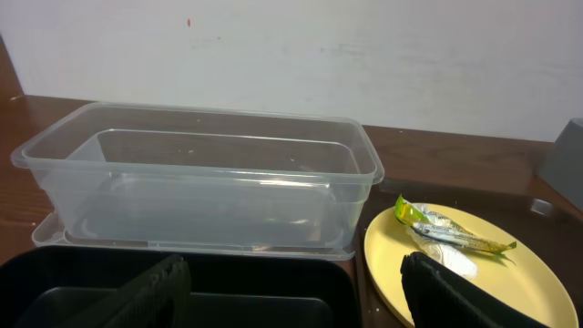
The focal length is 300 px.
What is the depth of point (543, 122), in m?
0.607
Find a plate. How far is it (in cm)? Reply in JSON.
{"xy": [527, 272], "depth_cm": 29.5}
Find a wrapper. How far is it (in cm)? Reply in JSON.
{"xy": [452, 231], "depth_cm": 29.9}
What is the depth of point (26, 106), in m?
0.552
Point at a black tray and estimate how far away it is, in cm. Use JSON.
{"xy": [255, 282], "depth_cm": 25.8}
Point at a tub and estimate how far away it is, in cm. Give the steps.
Location: (201, 173)
Endpoints: (31, 170), (369, 189)
Apparent size = √((369 − 31)² + (189 − 170)²) = 339 px
Real size ≈ 29.2 cm
Depth = focal length × real size / apparent size = 300 × 29.2 / 339 = 25.8 cm
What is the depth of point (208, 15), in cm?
51.5
